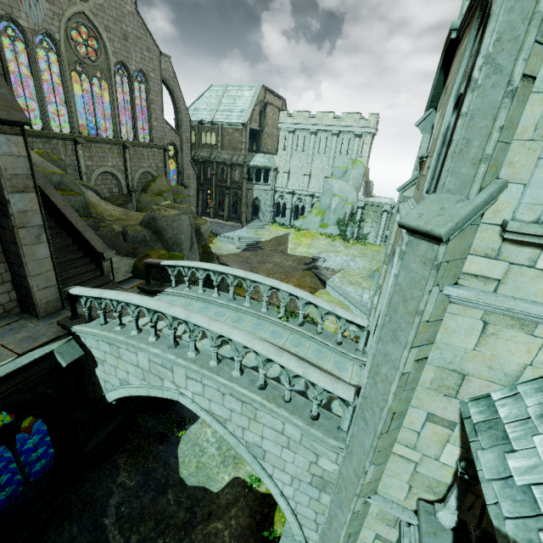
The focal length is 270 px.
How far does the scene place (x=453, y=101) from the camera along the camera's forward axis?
585cm

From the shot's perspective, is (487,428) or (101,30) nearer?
(487,428)

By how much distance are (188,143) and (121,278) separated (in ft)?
99.6

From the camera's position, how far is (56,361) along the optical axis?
8336 millimetres

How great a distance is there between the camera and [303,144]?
40500 mm

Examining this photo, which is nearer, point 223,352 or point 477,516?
point 477,516

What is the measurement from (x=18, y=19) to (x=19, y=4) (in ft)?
3.14

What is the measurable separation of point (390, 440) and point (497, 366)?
2238mm

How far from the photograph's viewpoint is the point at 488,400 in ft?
13.0

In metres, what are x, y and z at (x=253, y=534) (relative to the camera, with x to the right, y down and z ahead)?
(-0.61, 8.83, 9.12)

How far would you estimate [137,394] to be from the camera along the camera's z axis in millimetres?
8469

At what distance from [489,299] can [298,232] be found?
120 ft

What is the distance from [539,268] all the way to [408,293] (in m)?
1.50

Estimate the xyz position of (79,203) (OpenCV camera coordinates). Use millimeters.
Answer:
(-10982, -3903, 15516)

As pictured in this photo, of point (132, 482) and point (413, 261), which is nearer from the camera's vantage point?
point (413, 261)

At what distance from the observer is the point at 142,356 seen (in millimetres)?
7738

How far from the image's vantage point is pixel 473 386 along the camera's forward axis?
4121 mm

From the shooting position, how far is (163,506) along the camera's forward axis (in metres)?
9.82

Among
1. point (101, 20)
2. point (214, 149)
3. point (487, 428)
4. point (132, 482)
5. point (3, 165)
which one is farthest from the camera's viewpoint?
point (214, 149)

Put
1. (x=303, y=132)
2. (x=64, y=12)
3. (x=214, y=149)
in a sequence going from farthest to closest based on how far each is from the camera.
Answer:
(x=214, y=149) > (x=303, y=132) > (x=64, y=12)

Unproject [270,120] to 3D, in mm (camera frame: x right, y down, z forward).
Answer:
(-219, -25949, 46781)

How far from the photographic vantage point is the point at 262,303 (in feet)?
32.9

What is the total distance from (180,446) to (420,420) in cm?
1092
